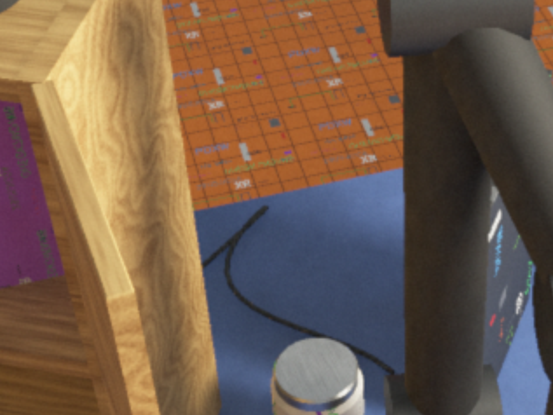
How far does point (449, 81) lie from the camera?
0.801 meters

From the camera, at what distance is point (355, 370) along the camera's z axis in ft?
3.713

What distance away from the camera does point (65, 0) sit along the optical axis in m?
0.836

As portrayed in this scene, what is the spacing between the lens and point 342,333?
1.312m

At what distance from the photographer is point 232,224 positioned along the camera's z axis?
1.435 meters

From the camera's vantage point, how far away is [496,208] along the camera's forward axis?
103.5 centimetres
